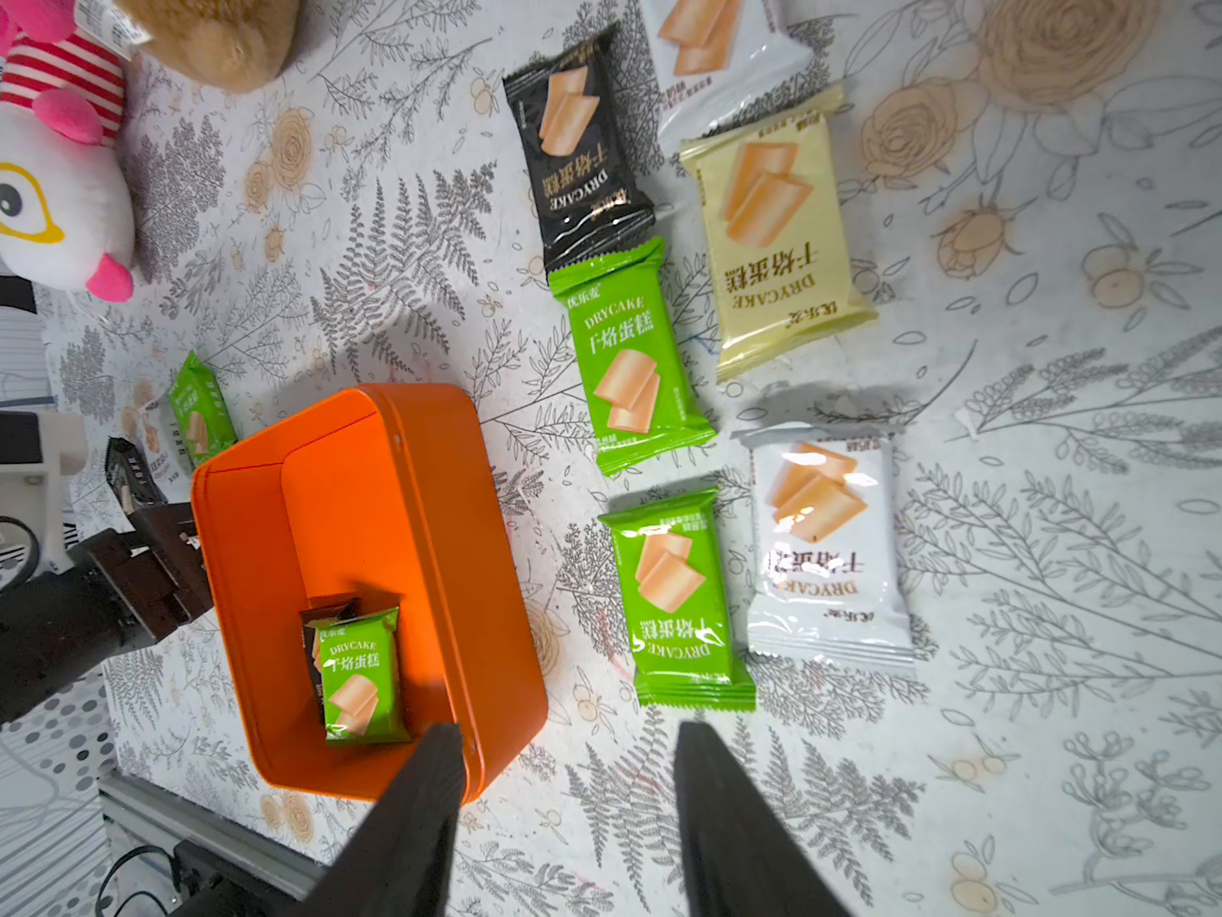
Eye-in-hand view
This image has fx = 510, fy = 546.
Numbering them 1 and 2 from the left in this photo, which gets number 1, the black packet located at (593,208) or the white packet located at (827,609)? the black packet
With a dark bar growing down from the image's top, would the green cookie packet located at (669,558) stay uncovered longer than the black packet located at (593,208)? yes
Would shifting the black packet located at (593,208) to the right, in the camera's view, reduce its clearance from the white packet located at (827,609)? yes
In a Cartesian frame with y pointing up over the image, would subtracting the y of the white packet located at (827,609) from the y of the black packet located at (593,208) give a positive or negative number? positive
